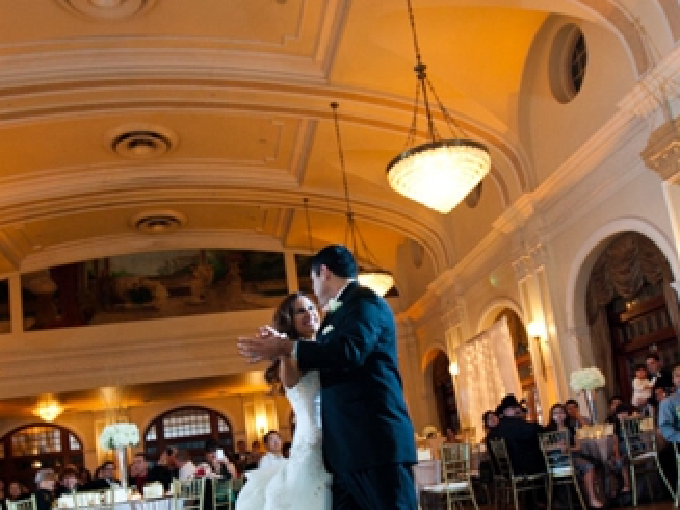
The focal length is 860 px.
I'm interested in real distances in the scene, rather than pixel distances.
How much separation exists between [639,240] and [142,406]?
46.8ft

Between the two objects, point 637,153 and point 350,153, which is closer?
point 637,153

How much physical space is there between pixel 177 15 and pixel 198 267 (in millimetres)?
9262

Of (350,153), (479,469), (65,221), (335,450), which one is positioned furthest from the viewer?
(65,221)

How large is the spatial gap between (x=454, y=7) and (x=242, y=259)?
9620 millimetres

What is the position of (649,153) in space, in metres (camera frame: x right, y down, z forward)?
(2.96, -0.98, 8.71)

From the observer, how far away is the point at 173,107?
10905 millimetres

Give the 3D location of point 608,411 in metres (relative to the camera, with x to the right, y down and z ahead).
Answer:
(3.16, 1.87, 10.57)

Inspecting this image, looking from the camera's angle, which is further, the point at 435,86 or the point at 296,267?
the point at 296,267

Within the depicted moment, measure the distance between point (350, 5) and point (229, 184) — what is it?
17.5 feet

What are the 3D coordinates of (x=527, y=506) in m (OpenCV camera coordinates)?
(2.16, 2.94, 10.19)

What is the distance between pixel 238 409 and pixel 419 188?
46.1 feet

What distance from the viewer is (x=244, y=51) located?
33.1 ft

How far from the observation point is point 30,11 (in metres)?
8.75

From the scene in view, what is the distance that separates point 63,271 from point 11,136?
630 cm

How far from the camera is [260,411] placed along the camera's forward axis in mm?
20918

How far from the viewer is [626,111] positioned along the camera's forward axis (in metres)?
8.98

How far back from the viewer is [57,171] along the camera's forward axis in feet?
42.6

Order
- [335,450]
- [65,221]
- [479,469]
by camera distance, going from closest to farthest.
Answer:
[335,450], [479,469], [65,221]

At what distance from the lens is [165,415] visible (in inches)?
828

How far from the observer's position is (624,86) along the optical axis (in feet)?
30.1

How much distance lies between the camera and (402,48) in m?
10.0

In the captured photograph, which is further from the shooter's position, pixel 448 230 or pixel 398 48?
pixel 448 230
